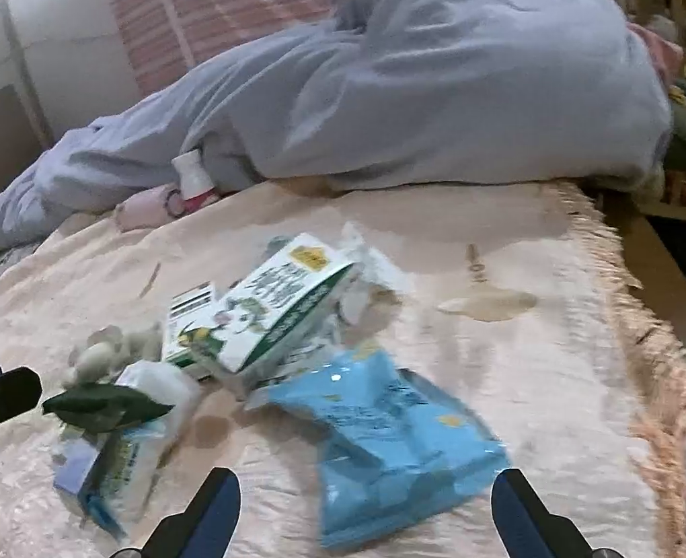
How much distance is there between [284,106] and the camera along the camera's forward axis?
1.384ft

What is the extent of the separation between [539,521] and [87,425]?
0.242 meters

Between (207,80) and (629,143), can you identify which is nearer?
(629,143)

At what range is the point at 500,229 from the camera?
325mm

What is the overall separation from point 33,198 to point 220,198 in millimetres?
681

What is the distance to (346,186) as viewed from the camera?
1.445 feet

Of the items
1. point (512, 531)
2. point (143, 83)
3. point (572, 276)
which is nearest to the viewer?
point (512, 531)

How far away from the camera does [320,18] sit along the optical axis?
1.259 metres

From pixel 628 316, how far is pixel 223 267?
1.254ft

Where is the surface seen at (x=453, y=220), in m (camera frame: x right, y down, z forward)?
(0.095, -0.054, 0.354)

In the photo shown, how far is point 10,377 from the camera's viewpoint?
13.2 centimetres

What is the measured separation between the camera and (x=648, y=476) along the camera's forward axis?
0.433ft

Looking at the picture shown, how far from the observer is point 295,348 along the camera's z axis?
0.268 meters

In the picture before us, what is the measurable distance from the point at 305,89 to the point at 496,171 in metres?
0.209

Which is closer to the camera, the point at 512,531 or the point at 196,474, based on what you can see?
the point at 512,531

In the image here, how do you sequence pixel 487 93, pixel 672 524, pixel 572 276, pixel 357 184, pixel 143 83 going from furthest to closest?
pixel 143 83 → pixel 357 184 → pixel 487 93 → pixel 572 276 → pixel 672 524

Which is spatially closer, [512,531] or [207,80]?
[512,531]

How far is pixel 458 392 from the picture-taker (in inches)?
8.55

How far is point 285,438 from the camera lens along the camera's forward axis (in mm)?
224

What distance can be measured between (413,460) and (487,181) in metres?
0.273

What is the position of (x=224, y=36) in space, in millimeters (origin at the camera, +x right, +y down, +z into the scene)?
(-437, -933, 1328)

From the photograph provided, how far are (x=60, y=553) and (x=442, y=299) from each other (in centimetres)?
32.2

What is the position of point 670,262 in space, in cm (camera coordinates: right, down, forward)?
(27.5, -3.1, 27.5)
